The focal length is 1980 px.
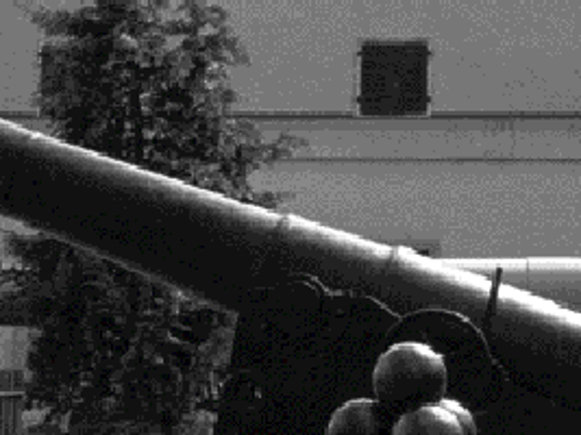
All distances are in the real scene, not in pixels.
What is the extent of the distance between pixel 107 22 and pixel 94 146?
4.74 ft

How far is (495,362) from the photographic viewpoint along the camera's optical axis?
9414 mm

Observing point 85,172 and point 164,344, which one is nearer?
point 85,172

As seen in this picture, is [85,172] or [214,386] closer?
[85,172]

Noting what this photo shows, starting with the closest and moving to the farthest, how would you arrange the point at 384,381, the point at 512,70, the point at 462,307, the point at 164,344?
the point at 384,381 < the point at 462,307 < the point at 164,344 < the point at 512,70

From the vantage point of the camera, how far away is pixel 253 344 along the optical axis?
9710mm

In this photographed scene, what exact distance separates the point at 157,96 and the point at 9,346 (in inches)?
328

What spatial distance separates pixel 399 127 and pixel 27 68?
573cm

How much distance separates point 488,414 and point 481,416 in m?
0.04

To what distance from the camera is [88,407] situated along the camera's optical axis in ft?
69.5

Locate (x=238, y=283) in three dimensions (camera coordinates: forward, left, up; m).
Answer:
(9.73, 0.26, -0.33)

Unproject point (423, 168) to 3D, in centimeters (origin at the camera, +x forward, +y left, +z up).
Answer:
(2914, -194, 72)

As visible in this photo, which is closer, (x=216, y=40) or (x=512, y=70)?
(x=216, y=40)

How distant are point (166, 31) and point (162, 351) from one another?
3.63m

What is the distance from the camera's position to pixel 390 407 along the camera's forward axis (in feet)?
24.2

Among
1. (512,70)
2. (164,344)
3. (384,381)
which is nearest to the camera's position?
(384,381)

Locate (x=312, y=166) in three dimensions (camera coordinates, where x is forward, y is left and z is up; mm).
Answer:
(29235, -320, 751)

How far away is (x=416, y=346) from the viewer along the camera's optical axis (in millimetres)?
7485

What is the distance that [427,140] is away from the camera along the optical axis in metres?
29.2

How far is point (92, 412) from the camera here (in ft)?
69.4

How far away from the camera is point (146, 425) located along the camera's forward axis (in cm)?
2071

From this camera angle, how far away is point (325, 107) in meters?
29.5

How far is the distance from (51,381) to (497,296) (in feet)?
41.6
